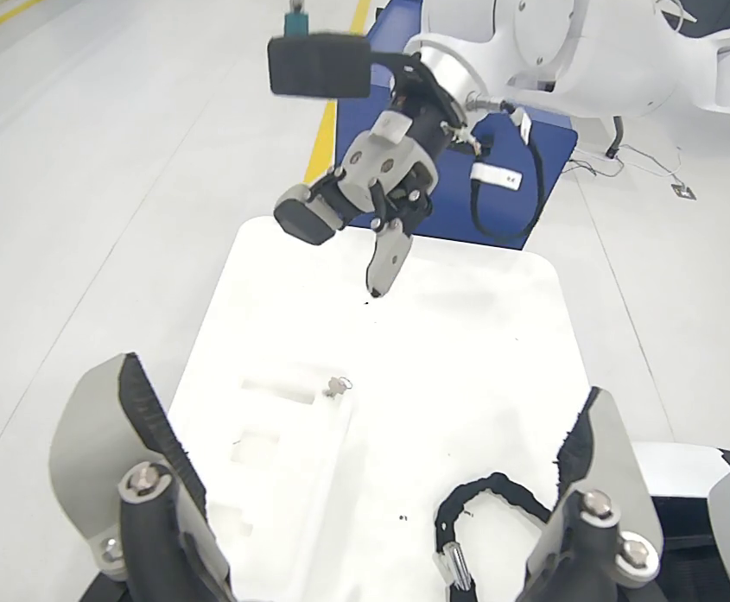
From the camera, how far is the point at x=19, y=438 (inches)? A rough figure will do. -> ~41 inches.
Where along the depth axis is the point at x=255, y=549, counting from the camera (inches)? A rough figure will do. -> ~15 inches.
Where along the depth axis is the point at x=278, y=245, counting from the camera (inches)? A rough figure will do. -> ~30 inches.
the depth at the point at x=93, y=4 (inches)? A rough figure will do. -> ~127 inches.
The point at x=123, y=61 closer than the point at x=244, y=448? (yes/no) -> No.
